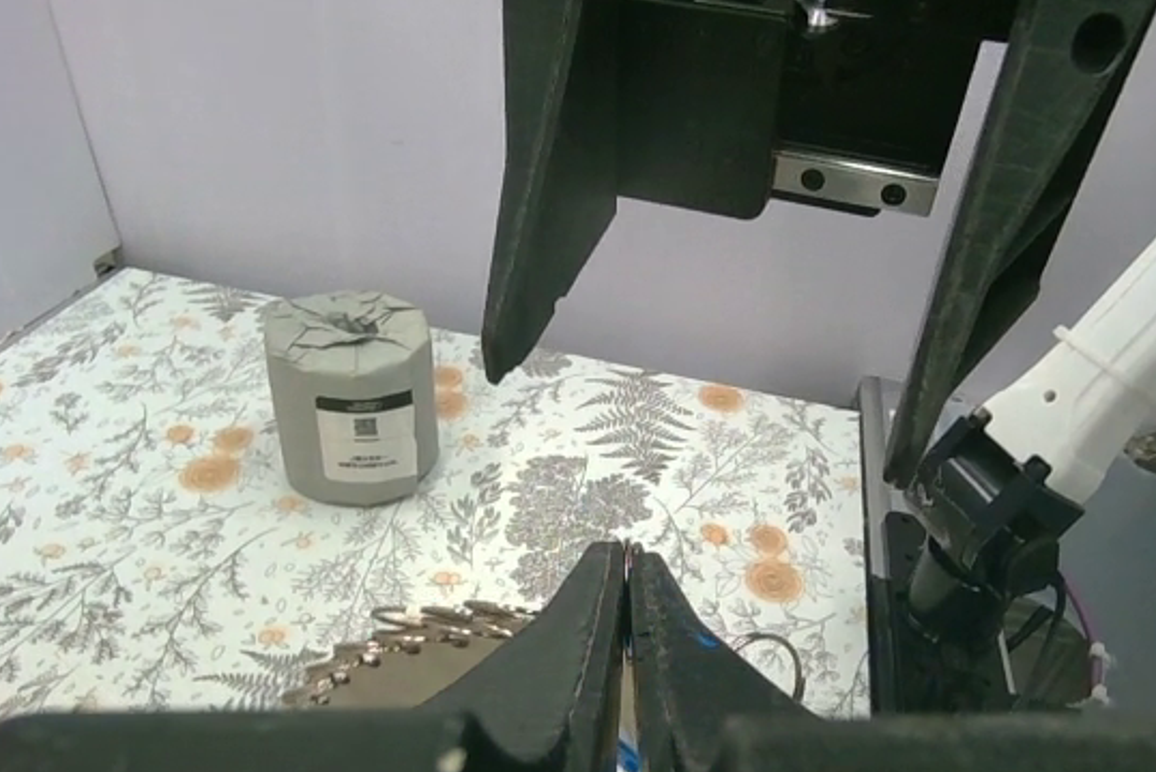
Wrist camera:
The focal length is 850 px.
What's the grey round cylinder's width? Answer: 10.5 centimetres
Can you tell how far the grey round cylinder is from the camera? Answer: 53.1 centimetres
